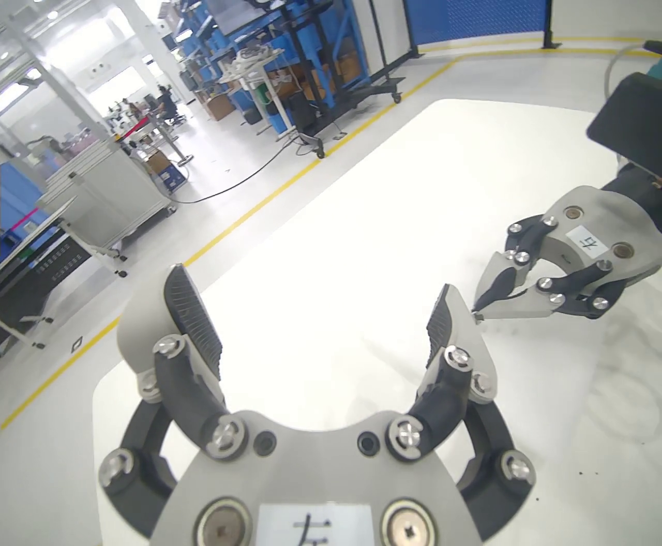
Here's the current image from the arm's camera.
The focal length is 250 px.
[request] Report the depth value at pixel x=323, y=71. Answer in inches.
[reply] about 96.1in
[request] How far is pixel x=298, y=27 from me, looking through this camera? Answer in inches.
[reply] about 72.1in
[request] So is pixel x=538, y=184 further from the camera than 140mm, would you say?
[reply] yes
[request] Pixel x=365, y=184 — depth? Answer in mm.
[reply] about 494mm
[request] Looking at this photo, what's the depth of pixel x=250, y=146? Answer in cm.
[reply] about 322.0cm
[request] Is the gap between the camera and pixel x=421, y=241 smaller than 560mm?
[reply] yes
